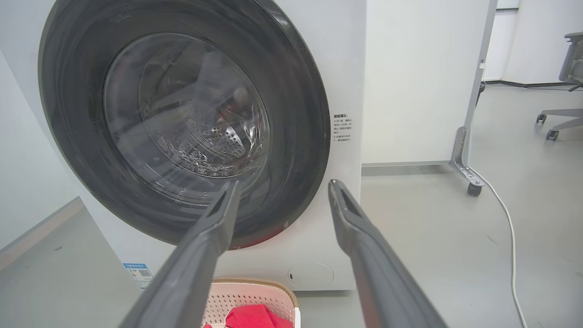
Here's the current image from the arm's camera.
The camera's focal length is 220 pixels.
If you measured from the camera, would point (91,135) or point (93,253) be closer? -> Looks like point (91,135).
Figure out whether point (126,182) or point (535,117) is nearer the camera. -> Point (126,182), I think.
What depth would a depth sensor at the camera report for point (341,56)? In inches, please. -> Its depth is about 13.1 in.
In this picture, how far from the camera is point (111,17)? In inches, please. -> 11.9 in.
Depth reading at point (450,251)? In inches, please. -> About 27.3 in.
distance from point (535,117) to point (341,56)? In inches, please. -> I get 92.5 in.
